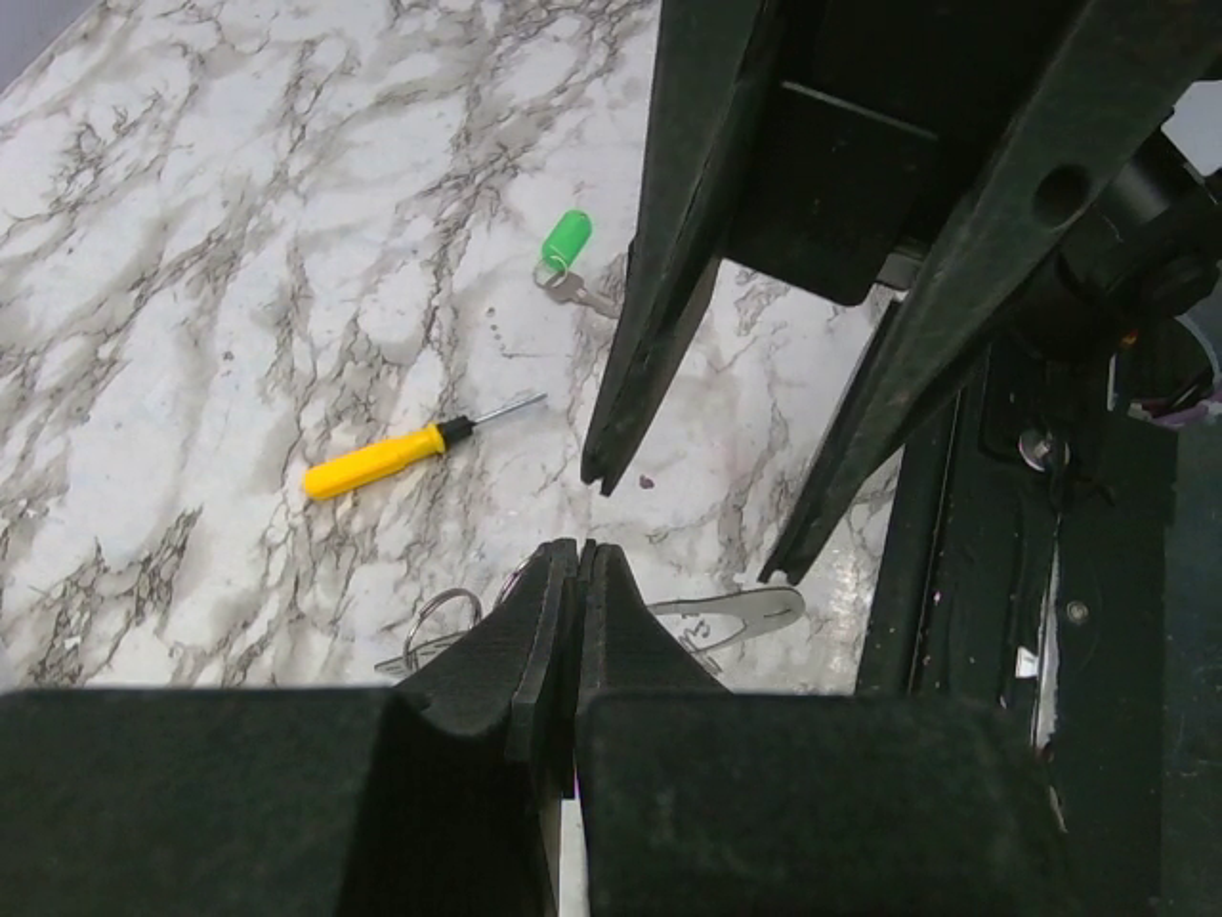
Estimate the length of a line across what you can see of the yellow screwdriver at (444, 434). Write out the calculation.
True size ≈ 14.7 cm
Edge pixels: (304, 489), (544, 396)
Size in pixels = sqrt((544 - 304)^2 + (489 - 396)^2) = 257 px
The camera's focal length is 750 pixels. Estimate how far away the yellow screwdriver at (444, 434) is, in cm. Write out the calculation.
Distance from the camera = focal length * true size / size in pixels = 750 * 14.7 / 257 = 42.9 cm
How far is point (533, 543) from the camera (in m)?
0.421
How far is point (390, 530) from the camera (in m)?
0.423
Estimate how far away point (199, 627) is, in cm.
39.7
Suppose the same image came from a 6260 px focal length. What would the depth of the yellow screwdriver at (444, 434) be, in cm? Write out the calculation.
Distance from the camera = focal length * true size / size in pixels = 6260 * 14.7 / 257 = 358.1 cm
